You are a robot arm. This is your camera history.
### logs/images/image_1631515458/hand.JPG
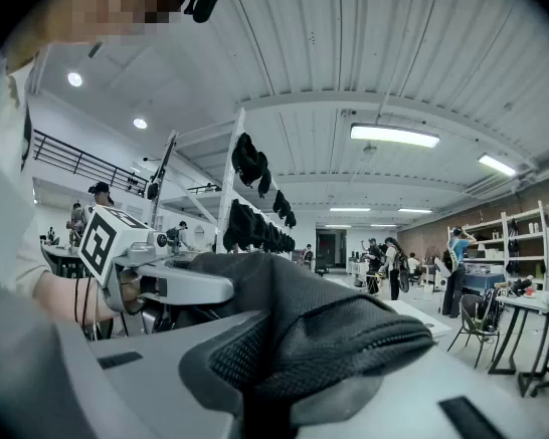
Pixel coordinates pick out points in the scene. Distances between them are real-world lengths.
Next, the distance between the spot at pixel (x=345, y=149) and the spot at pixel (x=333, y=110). 0.85m
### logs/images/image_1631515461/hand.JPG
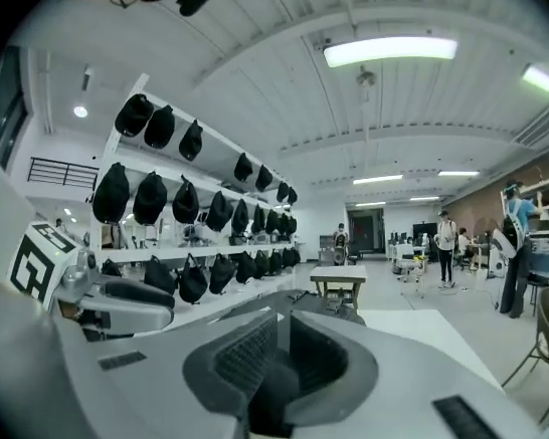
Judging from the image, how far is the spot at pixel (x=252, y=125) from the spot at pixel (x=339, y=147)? 1.53m
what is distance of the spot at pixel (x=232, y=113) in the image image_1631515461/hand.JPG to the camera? 2.01m
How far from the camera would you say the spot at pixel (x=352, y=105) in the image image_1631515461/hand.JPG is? 1.74m
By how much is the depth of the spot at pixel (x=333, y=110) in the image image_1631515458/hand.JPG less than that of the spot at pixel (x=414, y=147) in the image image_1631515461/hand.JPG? 0.60m
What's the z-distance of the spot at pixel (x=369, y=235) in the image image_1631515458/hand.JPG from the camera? 5.13m
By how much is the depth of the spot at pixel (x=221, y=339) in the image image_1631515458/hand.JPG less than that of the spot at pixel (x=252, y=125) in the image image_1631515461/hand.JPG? 2.23m
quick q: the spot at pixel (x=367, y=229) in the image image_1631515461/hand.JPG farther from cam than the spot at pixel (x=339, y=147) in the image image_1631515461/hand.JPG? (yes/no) yes
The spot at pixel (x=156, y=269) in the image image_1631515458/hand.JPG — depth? 0.12m
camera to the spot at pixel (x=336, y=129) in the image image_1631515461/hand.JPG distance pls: 2.27m
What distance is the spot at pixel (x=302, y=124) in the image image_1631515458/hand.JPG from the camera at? 1.97m
